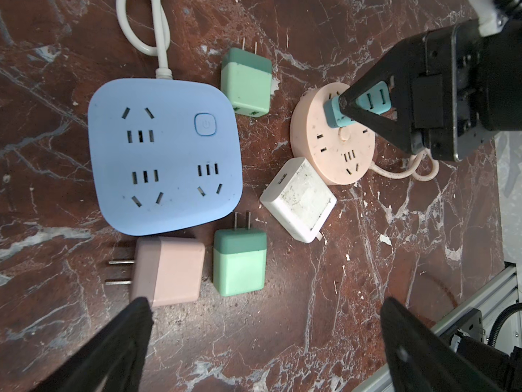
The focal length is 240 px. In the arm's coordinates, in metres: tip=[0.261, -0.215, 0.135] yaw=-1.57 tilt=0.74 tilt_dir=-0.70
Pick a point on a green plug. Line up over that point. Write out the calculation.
Green plug: at (239, 244)
Where the gripper would land: (196, 257)
Gap right in the picture ≈ 0.034 m
Gap up in the picture ≈ 0.005 m
Picture right, in the arm's axes = (cos(yaw), sin(yaw)) = (cos(-1.57), sin(-1.57)) = (0.001, -1.000)
Picture up, in the arm's axes = (-sin(yaw), cos(yaw)) = (1.000, 0.001)
Move = gap right × picture right + gap up × picture up = 0.034 × (0.001, -1.000) + 0.005 × (1.000, 0.001) = (0.005, -0.034) m
Goal = tip + move = (0.261, -0.215) + (0.005, -0.034) = (0.266, -0.249) m
Distance to move = √(0.005² + (-0.034)²) = 0.034 m
Already lined up (within 0.02 m)? 0.034 ≥ 0.02, so no
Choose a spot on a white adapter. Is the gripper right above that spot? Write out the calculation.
White adapter: at (297, 197)
Where the gripper would land: (196, 257)
Gap right in the picture ≈ 0.088 m
Gap up in the picture ≈ 0.040 m
Picture right, in the arm's axes = (cos(yaw), sin(yaw)) = (cos(-1.57), sin(-1.57)) = (0.001, -1.000)
Picture up, in the arm's axes = (-sin(yaw), cos(yaw)) = (1.000, 0.001)
Move = gap right × picture right + gap up × picture up = 0.088 × (0.001, -1.000) + 0.040 × (1.000, 0.001) = (0.040, -0.088) m
Goal = tip + move = (0.261, -0.215) + (0.040, -0.088) = (0.301, -0.303) m
Distance to move = √(0.040² + (-0.088)²) = 0.097 m
Lined up (within 0.02 m)? 0.097 ≥ 0.02, so no
